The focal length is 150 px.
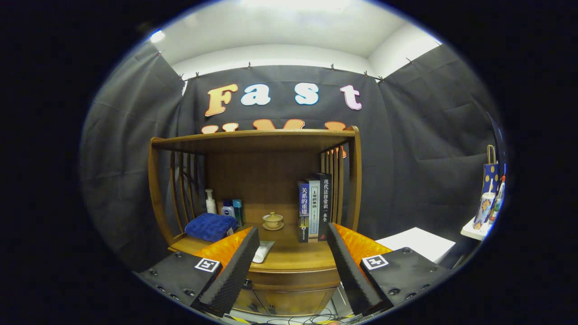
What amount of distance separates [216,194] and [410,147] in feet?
4.55

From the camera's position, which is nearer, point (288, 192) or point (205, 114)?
point (288, 192)

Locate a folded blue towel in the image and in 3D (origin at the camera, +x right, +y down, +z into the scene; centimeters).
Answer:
(210, 226), at (-31.0, 25.2, 45.2)

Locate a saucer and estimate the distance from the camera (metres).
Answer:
(272,228), 0.565 metres

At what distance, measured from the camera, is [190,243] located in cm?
36.6

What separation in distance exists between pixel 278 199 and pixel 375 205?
2.669ft

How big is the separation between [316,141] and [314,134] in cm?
8.1

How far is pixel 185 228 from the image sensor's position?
403 mm

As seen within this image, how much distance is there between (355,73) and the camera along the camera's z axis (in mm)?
1014

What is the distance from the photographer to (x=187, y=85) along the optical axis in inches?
35.54

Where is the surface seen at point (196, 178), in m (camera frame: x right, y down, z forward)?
(-0.421, 0.048, 0.546)

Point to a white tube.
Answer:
(263, 251)

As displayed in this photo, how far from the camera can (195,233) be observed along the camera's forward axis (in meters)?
0.40

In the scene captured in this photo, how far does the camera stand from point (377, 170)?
1.01m

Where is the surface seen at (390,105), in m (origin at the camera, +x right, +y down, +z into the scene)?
(0.891, -0.659, 1.016)

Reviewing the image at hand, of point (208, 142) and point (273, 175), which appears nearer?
point (208, 142)

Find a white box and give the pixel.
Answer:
(417, 243)

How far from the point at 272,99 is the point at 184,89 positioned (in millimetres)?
939

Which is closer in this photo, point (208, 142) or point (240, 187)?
point (208, 142)

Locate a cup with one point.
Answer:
(487,198)

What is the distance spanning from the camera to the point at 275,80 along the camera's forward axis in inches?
37.63

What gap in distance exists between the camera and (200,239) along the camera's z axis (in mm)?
402
